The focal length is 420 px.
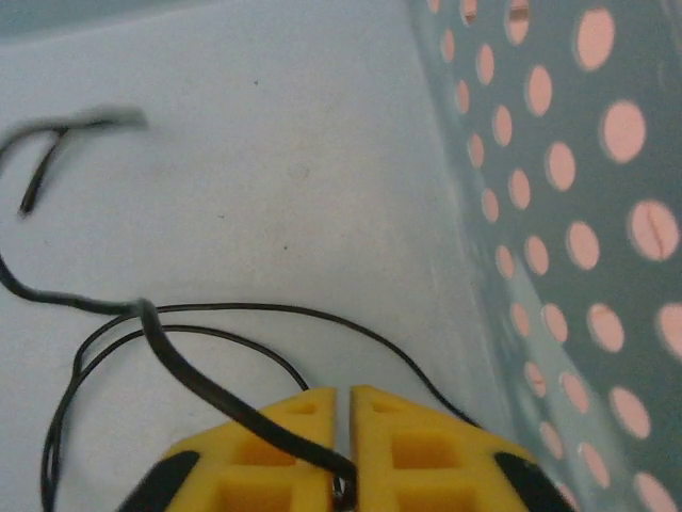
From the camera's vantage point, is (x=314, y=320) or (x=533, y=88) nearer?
(x=533, y=88)

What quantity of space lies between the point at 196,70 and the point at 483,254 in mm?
102

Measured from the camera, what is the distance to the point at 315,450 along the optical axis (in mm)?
61

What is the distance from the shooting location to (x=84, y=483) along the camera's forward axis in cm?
11.9

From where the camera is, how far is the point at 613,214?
0.065m

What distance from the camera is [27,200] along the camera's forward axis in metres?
0.124

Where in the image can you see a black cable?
(203, 378)

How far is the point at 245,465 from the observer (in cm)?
6.1

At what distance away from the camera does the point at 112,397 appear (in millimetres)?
121

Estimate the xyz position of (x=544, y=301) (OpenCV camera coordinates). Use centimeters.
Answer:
(4.4, 1.0, 9.0)

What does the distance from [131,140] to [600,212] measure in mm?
125

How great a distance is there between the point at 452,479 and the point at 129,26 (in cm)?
14.9

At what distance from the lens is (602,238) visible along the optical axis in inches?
2.66

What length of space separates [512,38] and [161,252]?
105 millimetres

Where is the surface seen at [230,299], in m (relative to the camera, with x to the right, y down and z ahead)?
(-0.032, 0.013, 0.123)

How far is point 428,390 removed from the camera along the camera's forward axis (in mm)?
121

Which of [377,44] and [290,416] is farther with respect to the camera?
[377,44]
